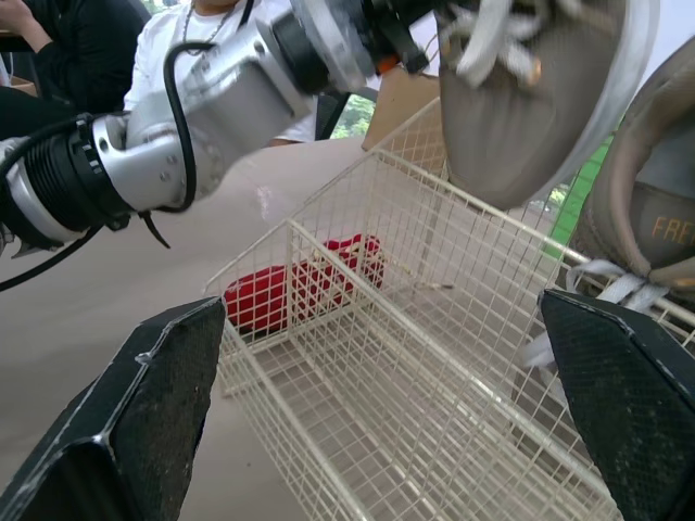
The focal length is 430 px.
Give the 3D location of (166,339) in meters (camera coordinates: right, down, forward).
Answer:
(-0.031, 0.013, 0.073)

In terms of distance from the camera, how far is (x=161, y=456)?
0.07 meters

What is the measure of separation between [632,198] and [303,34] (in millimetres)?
177

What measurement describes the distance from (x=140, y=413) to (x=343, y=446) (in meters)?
0.27

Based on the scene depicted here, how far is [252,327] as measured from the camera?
1.226 ft

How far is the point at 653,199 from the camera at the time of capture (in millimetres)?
181

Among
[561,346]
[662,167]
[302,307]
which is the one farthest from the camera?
[302,307]

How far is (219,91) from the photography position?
221 mm

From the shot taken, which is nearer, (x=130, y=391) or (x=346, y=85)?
(x=130, y=391)

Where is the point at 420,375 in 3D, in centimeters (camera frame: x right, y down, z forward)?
(6.2, 9.4, 35.5)

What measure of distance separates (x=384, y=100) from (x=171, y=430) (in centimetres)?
70.4

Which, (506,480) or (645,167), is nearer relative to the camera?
(645,167)

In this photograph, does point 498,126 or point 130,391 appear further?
point 498,126

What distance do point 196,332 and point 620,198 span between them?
184 millimetres

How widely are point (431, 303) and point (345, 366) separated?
0.12 metres

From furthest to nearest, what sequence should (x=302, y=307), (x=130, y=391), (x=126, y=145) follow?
(x=302, y=307), (x=126, y=145), (x=130, y=391)

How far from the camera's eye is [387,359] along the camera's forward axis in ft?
1.22

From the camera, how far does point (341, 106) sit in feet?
2.88

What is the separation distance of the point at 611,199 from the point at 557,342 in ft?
0.40

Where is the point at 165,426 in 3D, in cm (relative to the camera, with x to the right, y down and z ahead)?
(-3.0, 2.7, 6.9)

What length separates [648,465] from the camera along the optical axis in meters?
0.07

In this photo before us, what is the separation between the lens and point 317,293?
1.209ft

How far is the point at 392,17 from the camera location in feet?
0.69
